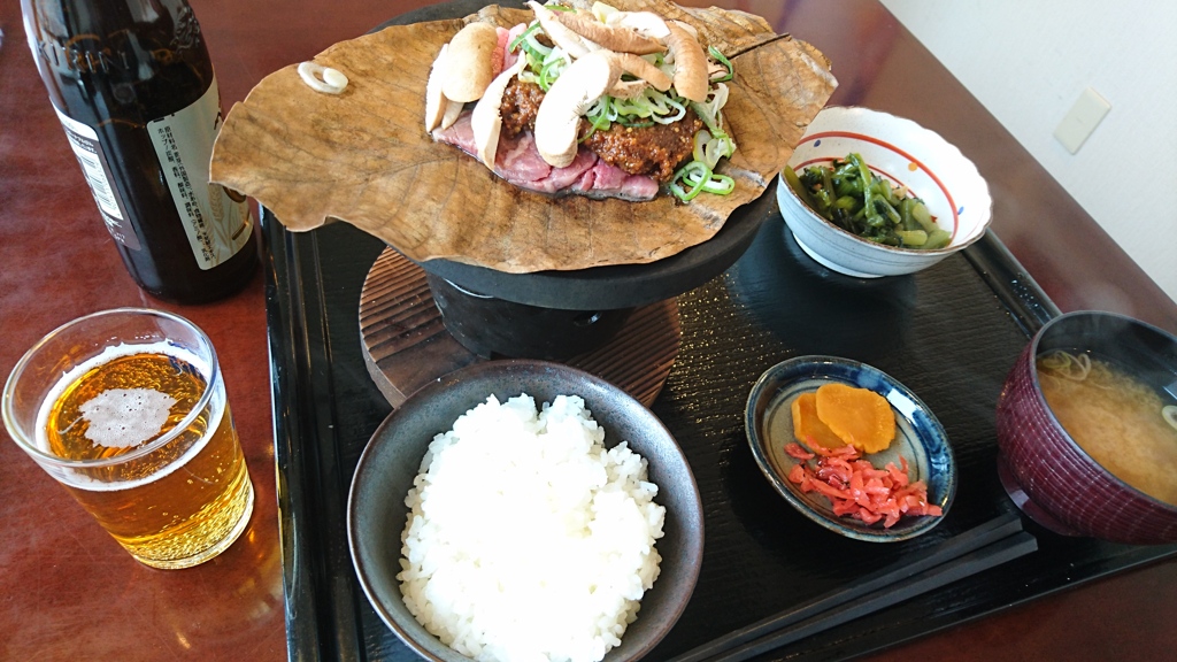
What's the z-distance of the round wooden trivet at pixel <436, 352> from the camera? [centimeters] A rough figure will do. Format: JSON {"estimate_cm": 41}
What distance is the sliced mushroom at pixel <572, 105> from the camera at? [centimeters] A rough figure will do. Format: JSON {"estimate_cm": 34}
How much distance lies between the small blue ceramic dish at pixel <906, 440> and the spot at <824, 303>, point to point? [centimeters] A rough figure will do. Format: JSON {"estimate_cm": 10}
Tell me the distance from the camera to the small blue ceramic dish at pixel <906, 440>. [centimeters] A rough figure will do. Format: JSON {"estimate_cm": 41}
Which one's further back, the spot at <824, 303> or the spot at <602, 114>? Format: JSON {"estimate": "spot at <824, 303>"}
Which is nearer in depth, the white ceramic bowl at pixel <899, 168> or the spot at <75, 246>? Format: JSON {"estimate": "spot at <75, 246>"}
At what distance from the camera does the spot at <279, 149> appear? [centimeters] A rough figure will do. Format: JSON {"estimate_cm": 33}
